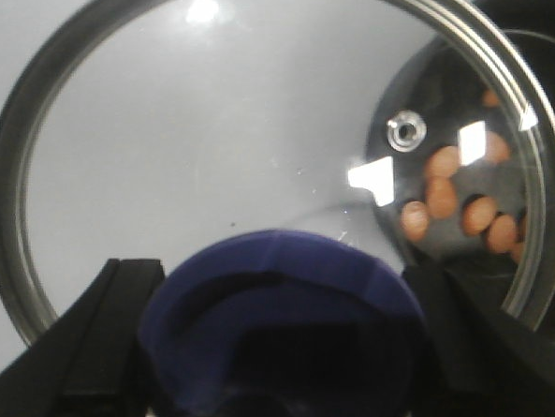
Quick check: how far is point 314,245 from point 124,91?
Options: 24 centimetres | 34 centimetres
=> 24 centimetres
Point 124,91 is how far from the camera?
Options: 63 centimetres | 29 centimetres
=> 29 centimetres
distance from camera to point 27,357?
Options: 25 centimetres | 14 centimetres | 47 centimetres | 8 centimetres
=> 8 centimetres
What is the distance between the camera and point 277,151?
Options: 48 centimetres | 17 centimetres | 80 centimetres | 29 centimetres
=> 29 centimetres
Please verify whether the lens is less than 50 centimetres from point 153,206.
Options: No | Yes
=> Yes
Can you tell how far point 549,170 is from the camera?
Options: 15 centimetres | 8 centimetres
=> 15 centimetres
